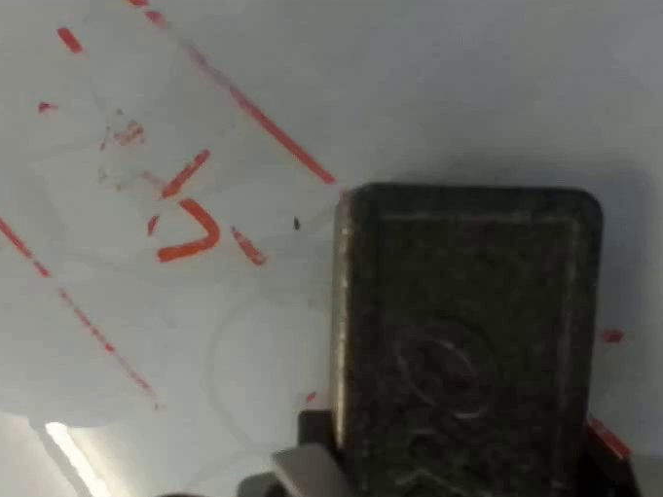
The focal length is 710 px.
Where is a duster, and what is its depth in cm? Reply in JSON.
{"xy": [468, 291], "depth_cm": 13.5}
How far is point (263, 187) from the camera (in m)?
0.177
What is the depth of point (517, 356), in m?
0.137
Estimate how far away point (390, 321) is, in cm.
13.6
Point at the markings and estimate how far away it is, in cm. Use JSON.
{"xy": [210, 231], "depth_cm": 18.1}
